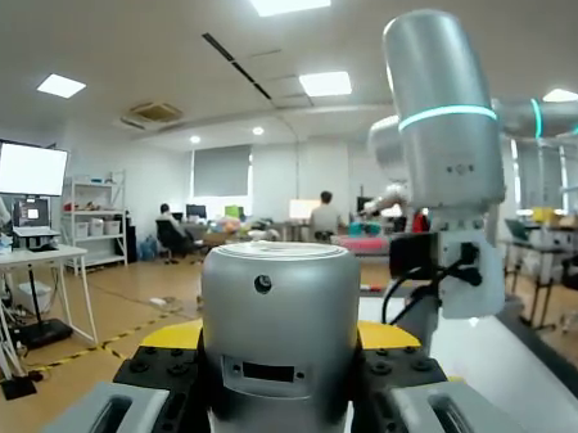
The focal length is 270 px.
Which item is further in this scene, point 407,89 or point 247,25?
point 247,25

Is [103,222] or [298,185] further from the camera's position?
[298,185]

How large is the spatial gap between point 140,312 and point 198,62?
2.702 meters

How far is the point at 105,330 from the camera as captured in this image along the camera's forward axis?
5.812ft

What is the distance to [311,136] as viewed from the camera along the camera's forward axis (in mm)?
4992

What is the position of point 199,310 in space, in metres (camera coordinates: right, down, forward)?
(-0.909, 0.968, 2.574)

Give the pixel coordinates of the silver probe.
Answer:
(279, 314)

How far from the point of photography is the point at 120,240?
14.152 feet

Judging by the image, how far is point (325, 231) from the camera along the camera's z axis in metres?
4.390

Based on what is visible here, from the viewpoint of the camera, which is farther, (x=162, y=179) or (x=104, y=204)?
(x=162, y=179)

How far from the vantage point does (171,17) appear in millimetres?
1676

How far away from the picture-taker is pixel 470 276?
0.561 feet

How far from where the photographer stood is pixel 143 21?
1.631 m

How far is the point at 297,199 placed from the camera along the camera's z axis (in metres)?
4.997

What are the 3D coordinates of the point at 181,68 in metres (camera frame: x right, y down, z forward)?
(-1.218, -1.671, 2.593)

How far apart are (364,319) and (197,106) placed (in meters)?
4.035

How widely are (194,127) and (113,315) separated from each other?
3.454 metres

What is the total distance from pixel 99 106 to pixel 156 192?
234.1cm
